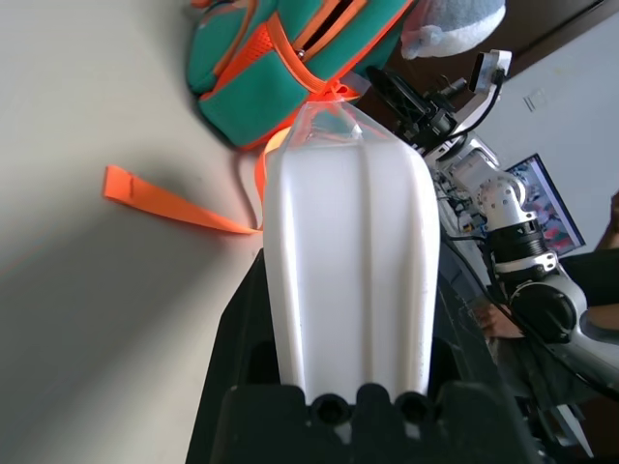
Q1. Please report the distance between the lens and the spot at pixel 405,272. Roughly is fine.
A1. Approximately 3 in

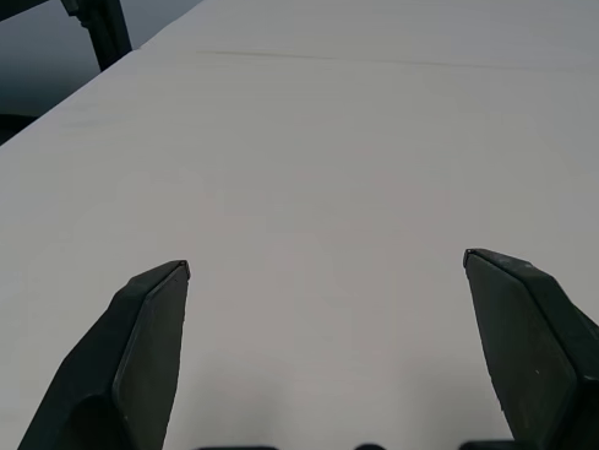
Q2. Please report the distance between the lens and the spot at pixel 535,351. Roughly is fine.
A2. Approximately 3 in

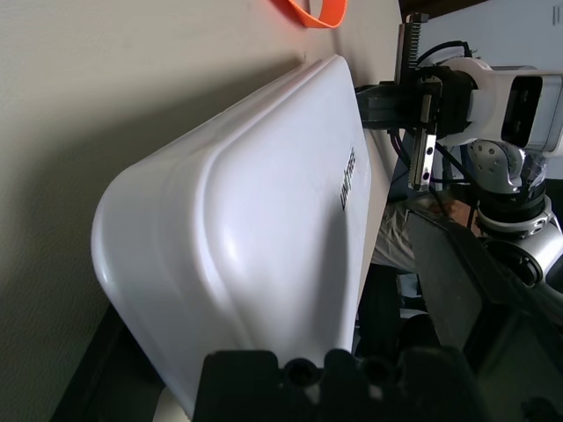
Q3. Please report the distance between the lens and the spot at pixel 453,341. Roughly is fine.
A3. Approximately 3 in

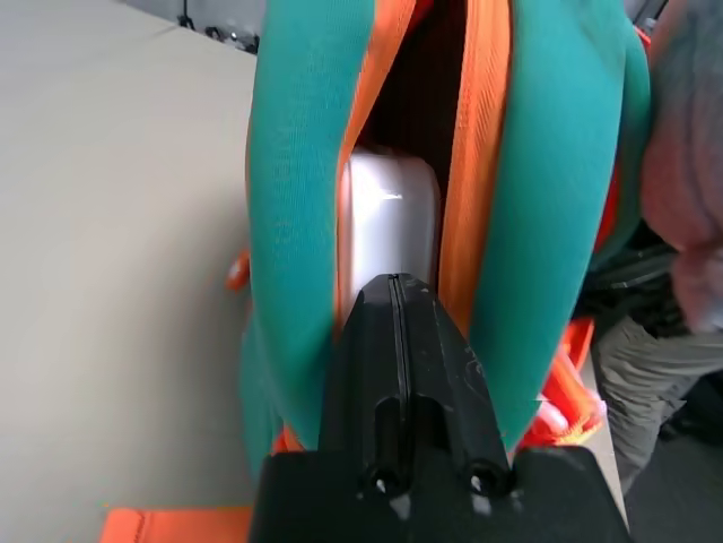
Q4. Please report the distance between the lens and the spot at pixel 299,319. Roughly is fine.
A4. Approximately 4 in

